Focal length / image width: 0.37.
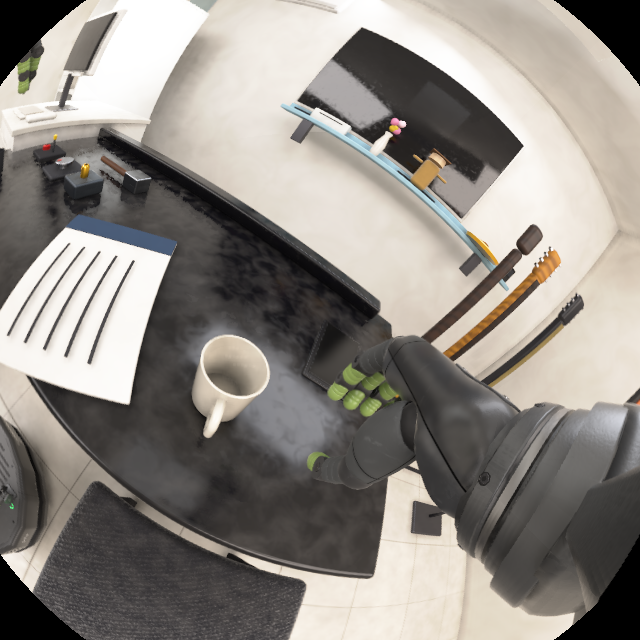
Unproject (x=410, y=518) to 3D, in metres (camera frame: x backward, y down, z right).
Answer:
(-1.109, 1.305, 0.595)

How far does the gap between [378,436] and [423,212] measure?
2.042 metres

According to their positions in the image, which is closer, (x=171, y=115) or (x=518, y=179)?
(x=518, y=179)

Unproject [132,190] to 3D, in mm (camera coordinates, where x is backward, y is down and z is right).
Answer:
(-463, -371, -537)

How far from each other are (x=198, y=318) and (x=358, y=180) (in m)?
1.815

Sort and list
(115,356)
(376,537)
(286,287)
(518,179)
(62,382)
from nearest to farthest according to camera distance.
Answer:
1. (62,382)
2. (115,356)
3. (376,537)
4. (286,287)
5. (518,179)

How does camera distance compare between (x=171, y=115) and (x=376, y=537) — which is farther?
(x=171, y=115)

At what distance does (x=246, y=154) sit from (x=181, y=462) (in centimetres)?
232.0

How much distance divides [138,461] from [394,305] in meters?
2.243

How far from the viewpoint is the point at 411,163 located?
4.693 ft

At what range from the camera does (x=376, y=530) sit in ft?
0.925

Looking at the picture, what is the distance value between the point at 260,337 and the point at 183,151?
2.616 m

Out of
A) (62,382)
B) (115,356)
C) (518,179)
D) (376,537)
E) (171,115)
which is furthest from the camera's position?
(171,115)

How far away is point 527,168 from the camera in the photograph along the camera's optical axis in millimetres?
1192

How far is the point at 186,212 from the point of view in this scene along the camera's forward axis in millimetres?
567

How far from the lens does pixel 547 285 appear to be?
1631mm

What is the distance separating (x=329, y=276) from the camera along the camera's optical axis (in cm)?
71.0

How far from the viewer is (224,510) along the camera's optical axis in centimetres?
20.9

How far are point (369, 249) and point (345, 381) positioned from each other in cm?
196.5

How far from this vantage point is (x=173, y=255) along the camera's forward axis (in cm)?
43.8

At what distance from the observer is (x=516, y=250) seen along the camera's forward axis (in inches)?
27.14

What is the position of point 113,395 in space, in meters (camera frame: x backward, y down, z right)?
(-0.210, 0.095, -0.259)

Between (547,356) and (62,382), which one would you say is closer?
(62,382)
